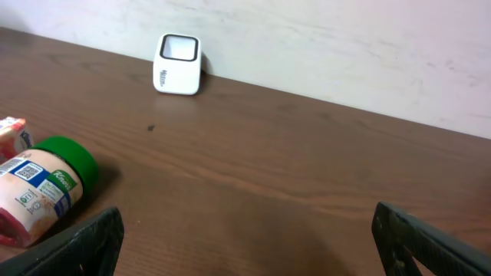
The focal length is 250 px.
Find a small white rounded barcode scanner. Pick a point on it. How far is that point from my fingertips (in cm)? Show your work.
Where the fingertips would meet: pixel (242, 228), depth ≈ 9.5 cm
Small white rounded barcode scanner: pixel (178, 53), depth ≈ 49.3 cm
Forward = object depth - fingertip depth = 49.3 - 9.5 = 39.8 cm
Right of the fingertips ≈ -12.9 cm
Down from the fingertips ≈ -20.1 cm
Distance = √(forward² + right² + down²) = √(39.8² + (-12.9)² + (-20.1)²) = 46.4 cm
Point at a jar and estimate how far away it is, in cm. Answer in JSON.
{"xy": [48, 175], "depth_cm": 21.0}
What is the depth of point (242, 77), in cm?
59.2
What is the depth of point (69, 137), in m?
0.343
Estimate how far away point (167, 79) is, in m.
0.472
